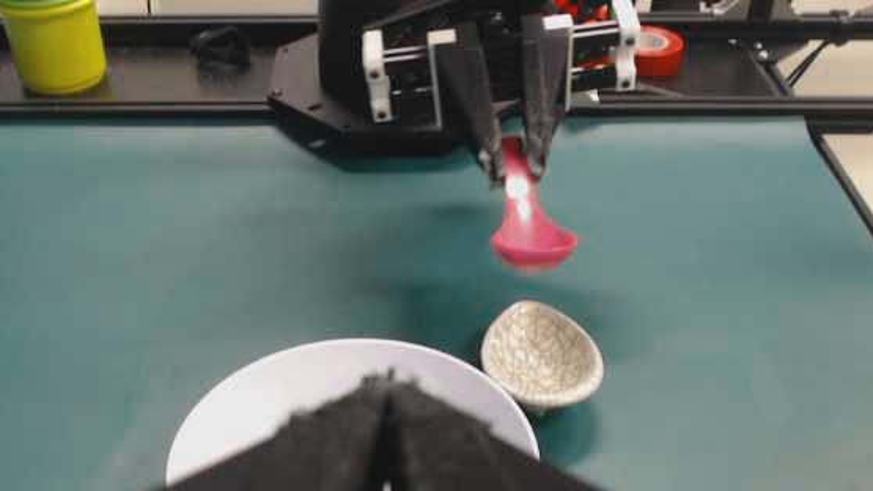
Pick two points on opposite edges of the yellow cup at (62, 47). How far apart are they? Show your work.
Physical size ≈ 6.5 cm
Opposite edges: (11, 47), (104, 47)
Size in pixels = 104 - 11 = 93 px
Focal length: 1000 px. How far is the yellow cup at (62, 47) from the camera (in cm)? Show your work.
Depth = focal length · physical size / size in pixels = 1000 · 6.5 / 93 = 69.9 cm
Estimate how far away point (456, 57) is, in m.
0.45
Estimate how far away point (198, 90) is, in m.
0.74
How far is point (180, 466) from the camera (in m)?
0.41
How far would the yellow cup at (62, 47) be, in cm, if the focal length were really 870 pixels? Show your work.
Depth = focal length · physical size / size in pixels = 870 · 6.5 / 93 = 60.8 cm
